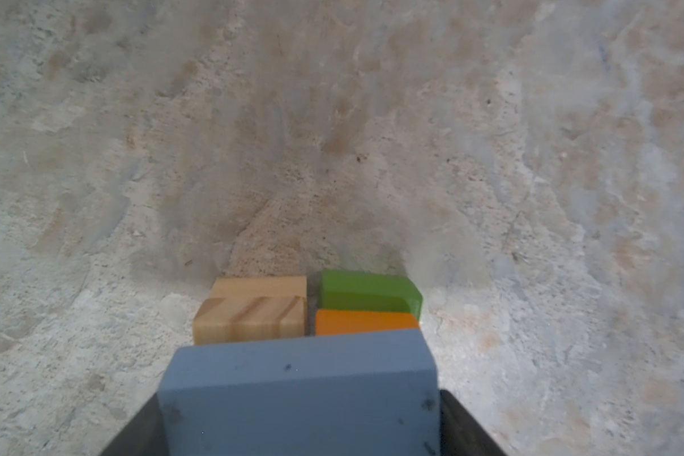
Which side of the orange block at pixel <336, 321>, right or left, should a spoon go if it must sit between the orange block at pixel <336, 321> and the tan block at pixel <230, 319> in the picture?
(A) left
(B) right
A
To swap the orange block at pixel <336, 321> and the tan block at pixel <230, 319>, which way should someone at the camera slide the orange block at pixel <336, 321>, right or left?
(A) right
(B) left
B
